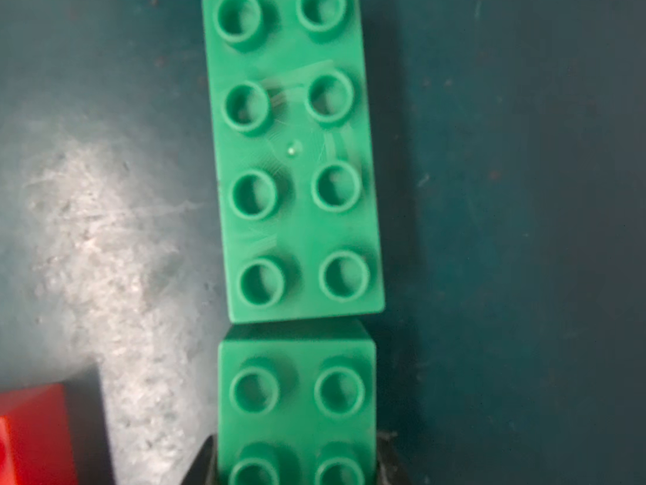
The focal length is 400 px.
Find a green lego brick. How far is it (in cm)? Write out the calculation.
Location: (296, 438)
Opposite edges: (217, 456), (376, 456)
Apparent span = 376 - 217 = 159 px
Real span: about 3.1 cm
Distance from the camera = focal length * real span / apparent span = 400 * 3.1 / 159 = 7.8 cm
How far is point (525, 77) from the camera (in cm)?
10.1
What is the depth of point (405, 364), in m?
0.10
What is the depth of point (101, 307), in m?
0.11
